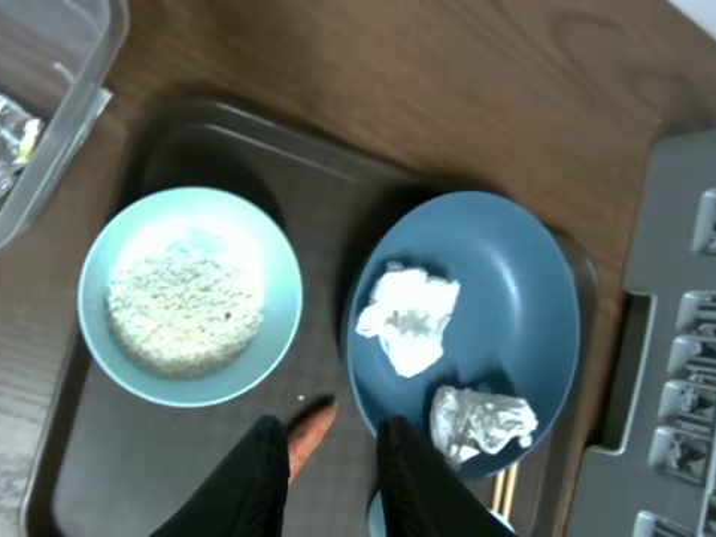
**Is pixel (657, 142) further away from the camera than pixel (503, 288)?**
yes

